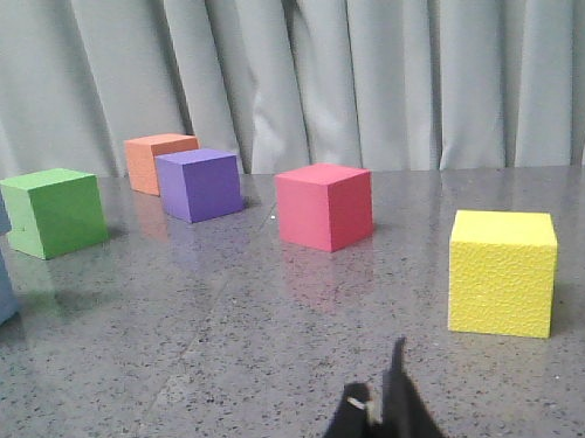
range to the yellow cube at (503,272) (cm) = 33
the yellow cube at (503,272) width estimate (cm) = 6
